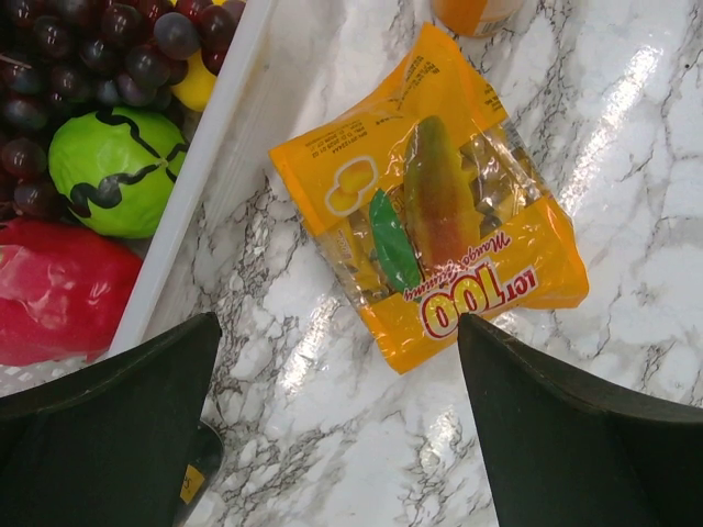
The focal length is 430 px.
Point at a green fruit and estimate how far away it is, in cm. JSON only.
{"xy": [115, 159], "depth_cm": 23.0}
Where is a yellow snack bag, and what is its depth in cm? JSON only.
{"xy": [435, 220], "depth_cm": 23.7}
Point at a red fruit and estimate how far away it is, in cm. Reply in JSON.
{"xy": [67, 279], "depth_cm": 24.0}
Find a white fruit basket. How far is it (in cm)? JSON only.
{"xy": [249, 37], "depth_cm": 20.0}
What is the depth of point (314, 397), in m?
0.326
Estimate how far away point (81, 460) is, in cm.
7.7
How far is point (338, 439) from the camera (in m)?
0.328
